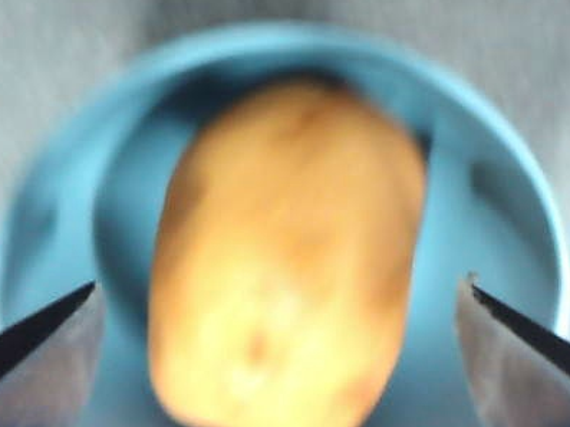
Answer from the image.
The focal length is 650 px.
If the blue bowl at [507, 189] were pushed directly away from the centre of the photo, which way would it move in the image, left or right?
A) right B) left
A
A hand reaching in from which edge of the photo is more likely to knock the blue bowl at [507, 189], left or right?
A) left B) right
B
